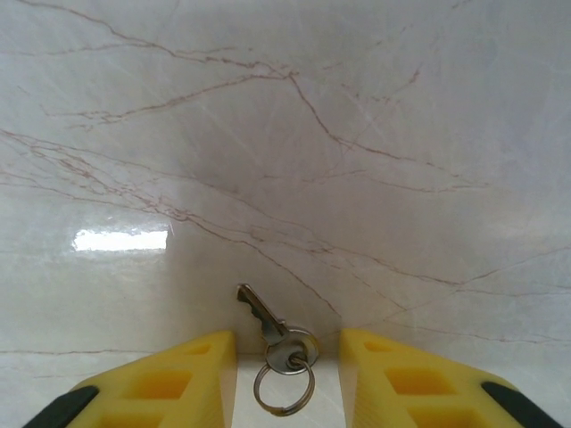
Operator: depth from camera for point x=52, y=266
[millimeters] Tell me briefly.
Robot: Roughly 83 mm from the viewpoint.
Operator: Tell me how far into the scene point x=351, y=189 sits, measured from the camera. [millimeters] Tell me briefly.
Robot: Looks like 75 mm.
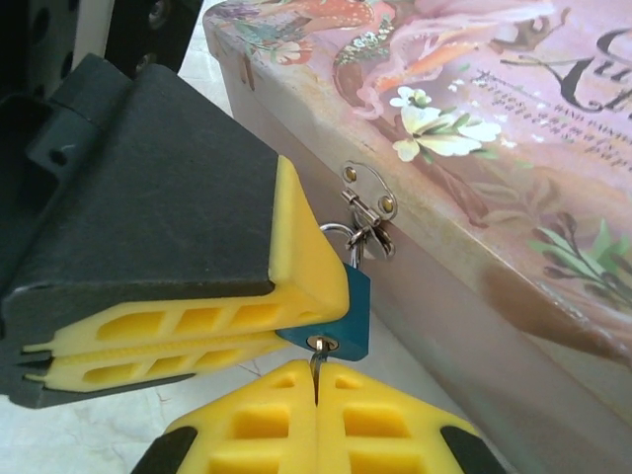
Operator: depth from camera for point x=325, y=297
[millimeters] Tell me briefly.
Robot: Roughly 83 mm from the viewpoint.
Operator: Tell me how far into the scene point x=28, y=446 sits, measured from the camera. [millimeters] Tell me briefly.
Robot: Looks like 147 mm.
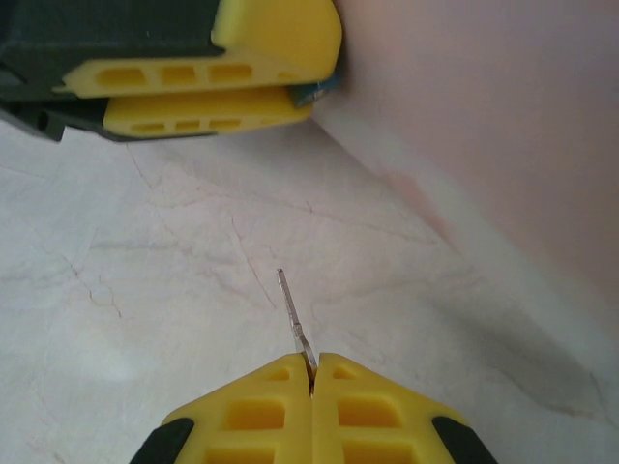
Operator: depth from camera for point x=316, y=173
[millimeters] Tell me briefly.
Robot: Roughly 200 mm from the viewpoint.
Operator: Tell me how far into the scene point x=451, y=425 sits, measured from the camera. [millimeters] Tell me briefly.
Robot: Looks like 61 mm.
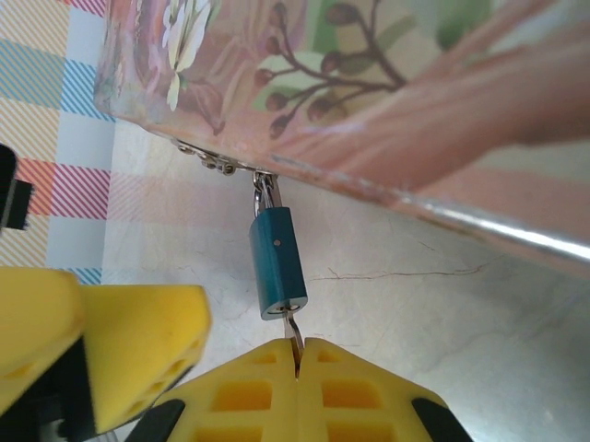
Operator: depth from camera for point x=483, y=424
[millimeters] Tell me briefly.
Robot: Roughly 105 mm from the viewpoint.
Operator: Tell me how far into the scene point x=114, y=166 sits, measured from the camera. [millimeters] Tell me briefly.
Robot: Looks like 561 mm.
